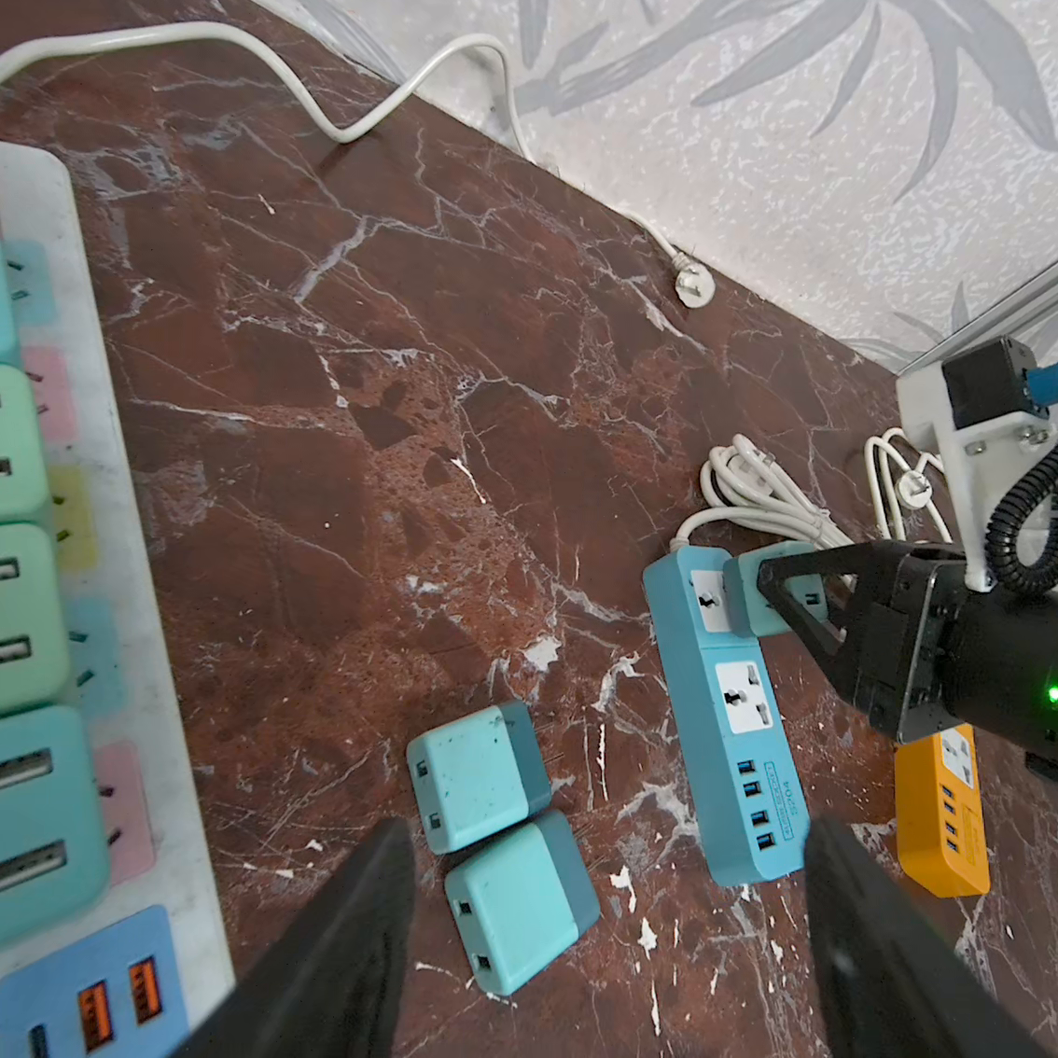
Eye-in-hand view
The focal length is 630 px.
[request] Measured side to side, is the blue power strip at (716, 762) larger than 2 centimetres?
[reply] Yep.
